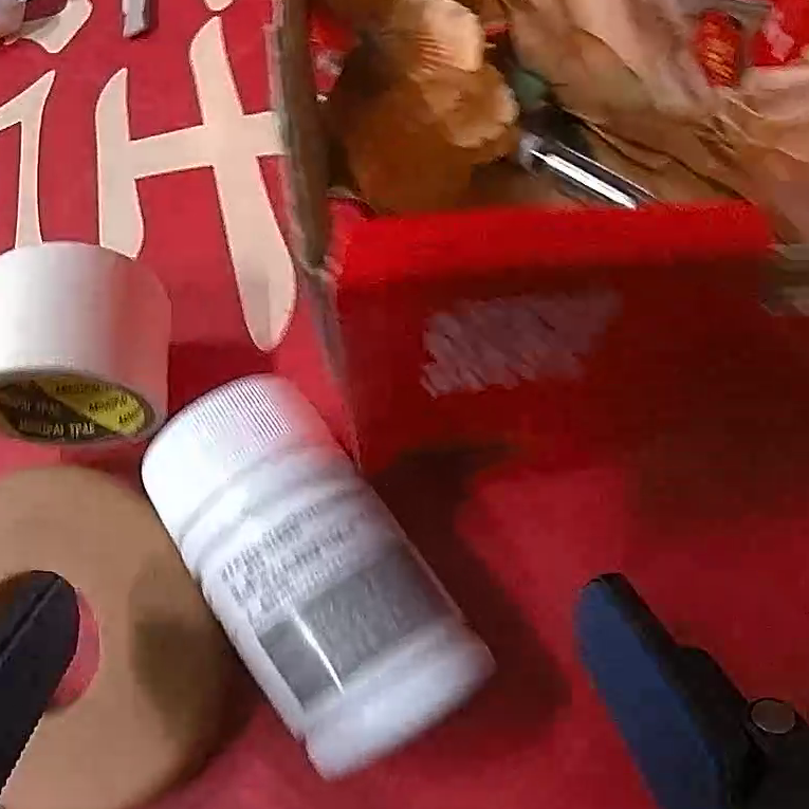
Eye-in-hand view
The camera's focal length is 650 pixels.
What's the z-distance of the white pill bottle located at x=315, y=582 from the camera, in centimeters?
I'd say 10 centimeters.
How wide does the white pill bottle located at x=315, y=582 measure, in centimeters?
Maybe 4 centimeters.
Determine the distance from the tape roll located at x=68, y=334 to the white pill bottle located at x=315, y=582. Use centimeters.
It comes to 7 centimeters.
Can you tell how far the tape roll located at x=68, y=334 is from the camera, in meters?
0.12 meters from the camera.
